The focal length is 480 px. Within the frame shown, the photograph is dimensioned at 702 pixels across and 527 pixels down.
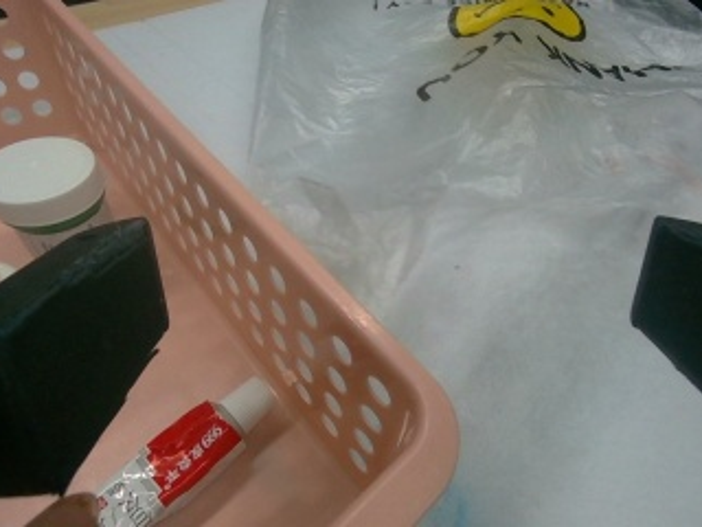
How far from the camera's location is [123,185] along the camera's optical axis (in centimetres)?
25.4

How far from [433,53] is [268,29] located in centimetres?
13.4

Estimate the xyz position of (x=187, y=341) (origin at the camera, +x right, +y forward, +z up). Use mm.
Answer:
(-68, 202, -32)

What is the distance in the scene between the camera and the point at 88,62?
0.206m

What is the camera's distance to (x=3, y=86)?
0.834 ft

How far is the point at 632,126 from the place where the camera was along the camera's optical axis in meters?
0.324

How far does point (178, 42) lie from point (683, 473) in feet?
1.335

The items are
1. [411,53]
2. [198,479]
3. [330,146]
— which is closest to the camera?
[198,479]

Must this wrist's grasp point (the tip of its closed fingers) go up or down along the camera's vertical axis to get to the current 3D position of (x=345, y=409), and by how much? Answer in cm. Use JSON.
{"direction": "down", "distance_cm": 4.8}

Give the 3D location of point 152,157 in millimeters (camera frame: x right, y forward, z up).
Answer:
(-77, 190, 42)

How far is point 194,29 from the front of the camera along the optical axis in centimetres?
38.2

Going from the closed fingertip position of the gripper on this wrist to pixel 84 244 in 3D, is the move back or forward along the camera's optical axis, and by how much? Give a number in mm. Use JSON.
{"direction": "back", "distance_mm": 35}

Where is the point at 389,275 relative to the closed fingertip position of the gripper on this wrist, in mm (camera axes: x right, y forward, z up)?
(9, 128, -10)

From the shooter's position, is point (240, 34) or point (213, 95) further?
point (240, 34)

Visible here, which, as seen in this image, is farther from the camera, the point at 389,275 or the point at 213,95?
the point at 213,95

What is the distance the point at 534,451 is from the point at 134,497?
0.141m

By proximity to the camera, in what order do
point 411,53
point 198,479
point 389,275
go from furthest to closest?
point 411,53
point 389,275
point 198,479

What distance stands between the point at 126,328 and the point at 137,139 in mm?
146

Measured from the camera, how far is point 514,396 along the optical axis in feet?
0.644

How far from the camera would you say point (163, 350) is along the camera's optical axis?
19.9 centimetres

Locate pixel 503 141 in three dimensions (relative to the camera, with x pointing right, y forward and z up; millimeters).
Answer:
(100, 306, 79)

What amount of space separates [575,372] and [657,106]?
250 millimetres

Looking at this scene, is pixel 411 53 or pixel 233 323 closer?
pixel 233 323

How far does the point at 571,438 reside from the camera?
186 millimetres

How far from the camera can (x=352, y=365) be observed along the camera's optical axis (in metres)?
0.127

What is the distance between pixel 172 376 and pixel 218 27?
306 millimetres

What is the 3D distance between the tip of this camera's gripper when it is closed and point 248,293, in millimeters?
77
